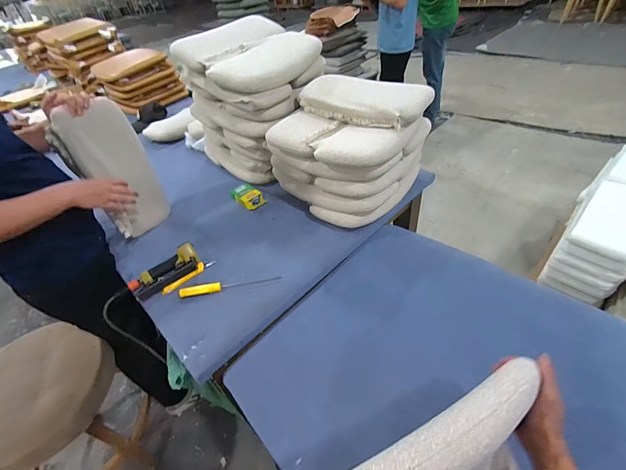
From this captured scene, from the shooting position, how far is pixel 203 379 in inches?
29.75

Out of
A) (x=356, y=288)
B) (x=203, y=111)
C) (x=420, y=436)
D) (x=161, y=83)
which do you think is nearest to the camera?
(x=420, y=436)

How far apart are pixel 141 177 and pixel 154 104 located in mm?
1074

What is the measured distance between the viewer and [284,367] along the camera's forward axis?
31.13 inches

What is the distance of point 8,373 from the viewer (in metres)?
1.003

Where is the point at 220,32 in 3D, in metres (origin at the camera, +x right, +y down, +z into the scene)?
(-0.361, -0.792, 1.229)

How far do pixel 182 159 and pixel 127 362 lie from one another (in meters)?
0.935

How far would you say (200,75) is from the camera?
1.132m

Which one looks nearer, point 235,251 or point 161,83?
point 235,251

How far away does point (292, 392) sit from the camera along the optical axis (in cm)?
75.2

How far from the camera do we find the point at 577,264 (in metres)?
1.137

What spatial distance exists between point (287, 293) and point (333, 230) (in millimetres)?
264

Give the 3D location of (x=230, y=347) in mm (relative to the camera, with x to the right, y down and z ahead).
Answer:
(-209, 287, 799)

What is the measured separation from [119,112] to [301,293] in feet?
2.745

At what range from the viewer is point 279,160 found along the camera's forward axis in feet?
3.598

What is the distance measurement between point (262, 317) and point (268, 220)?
0.383 metres

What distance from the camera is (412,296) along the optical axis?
88.5 centimetres

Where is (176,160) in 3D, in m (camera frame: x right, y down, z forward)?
(-0.674, -0.367, 1.552)

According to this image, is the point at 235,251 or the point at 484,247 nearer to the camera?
the point at 235,251

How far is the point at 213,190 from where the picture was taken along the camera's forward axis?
4.375ft

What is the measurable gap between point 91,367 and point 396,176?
117.9 cm

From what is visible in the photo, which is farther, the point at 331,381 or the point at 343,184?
the point at 343,184

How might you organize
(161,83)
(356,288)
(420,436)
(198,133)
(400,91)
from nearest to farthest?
1. (420,436)
2. (356,288)
3. (400,91)
4. (198,133)
5. (161,83)
